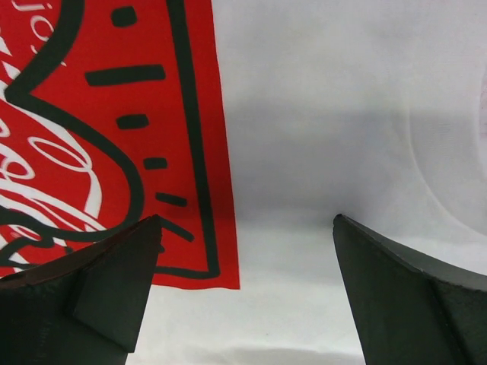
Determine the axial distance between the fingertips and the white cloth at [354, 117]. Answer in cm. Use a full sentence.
The axial distance from the jaws to the white cloth at [354, 117] is 1.9 cm.

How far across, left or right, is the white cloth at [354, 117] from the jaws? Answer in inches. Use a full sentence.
Taken left-right from the claw, the white cloth at [354, 117] is located 1.8 in right.

